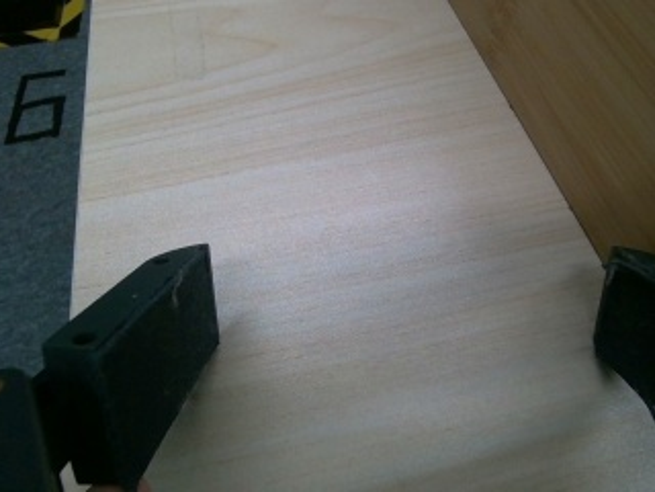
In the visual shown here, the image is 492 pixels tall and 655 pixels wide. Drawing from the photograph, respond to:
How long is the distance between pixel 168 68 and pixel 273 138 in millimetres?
46

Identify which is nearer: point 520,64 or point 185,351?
point 185,351

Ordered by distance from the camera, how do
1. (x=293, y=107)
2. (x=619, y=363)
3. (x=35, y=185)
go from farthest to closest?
1. (x=35, y=185)
2. (x=293, y=107)
3. (x=619, y=363)

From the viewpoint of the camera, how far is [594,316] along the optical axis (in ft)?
0.313

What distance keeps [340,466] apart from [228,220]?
0.209 ft

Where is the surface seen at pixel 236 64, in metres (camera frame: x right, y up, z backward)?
(-0.028, 0.057, -0.143)

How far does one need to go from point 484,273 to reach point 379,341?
0.030 m

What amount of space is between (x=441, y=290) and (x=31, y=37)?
52.05 inches

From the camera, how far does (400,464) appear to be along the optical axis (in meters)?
0.086

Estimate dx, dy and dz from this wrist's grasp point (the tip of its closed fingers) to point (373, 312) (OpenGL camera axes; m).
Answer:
(-0.010, -0.008, 0.011)

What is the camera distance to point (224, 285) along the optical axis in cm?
10.8

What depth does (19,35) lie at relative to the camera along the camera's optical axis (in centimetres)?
110.1

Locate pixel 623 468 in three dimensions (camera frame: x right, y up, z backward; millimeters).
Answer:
(58, -44, -81)

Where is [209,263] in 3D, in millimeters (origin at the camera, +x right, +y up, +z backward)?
(-22, -3, -88)

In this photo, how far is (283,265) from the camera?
0.356 feet

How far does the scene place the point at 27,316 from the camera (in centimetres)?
76.7

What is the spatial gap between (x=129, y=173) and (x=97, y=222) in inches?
0.64

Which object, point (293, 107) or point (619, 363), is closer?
point (619, 363)

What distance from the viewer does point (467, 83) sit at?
13.2cm

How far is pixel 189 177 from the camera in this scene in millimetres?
124

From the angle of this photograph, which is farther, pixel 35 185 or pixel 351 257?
pixel 35 185

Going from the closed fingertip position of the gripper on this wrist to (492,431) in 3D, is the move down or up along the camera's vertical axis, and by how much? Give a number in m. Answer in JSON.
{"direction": "down", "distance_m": 0.030}

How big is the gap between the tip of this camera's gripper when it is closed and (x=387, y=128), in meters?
0.043

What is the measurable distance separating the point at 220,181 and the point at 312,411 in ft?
0.211

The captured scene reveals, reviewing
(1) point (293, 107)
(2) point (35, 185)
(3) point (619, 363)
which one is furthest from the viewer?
(2) point (35, 185)

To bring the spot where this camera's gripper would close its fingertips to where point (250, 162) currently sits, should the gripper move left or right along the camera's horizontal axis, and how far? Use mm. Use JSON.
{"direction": "left", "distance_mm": 41}

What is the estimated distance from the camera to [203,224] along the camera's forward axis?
0.116 meters
